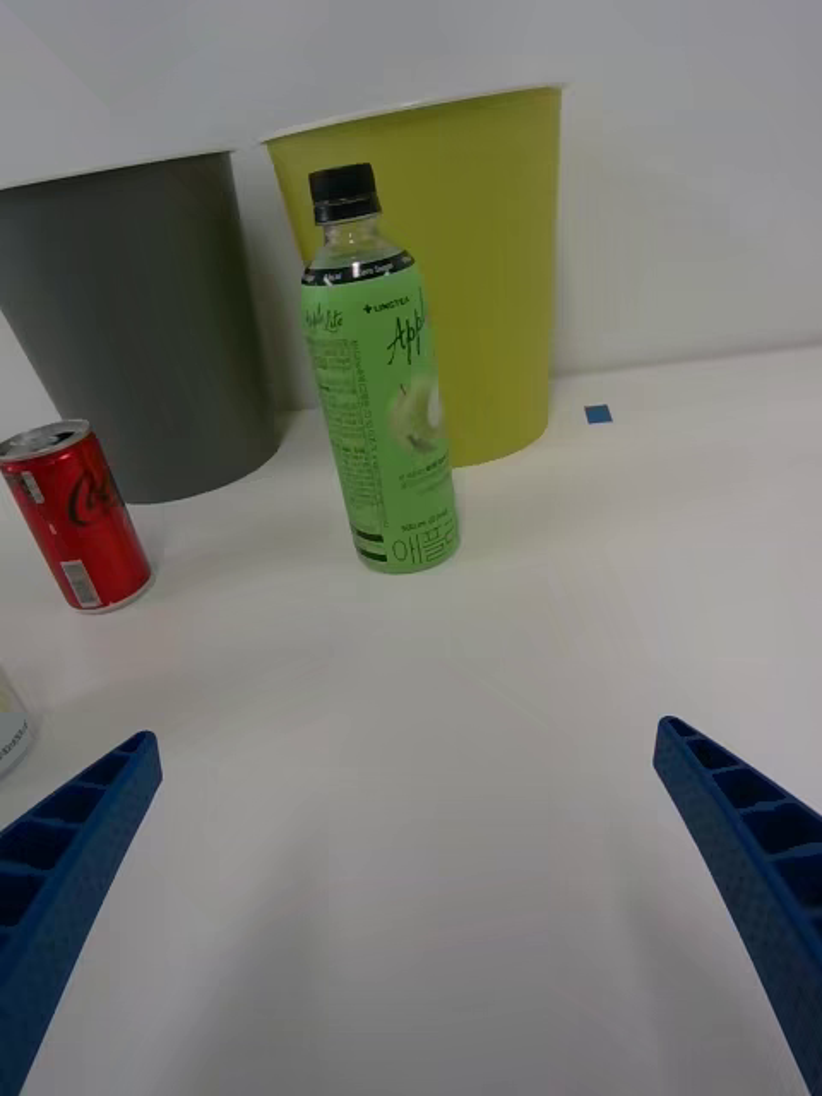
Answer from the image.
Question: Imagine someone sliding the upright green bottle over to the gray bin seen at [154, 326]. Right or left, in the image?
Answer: left

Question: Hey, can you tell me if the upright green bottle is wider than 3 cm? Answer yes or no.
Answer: Yes.

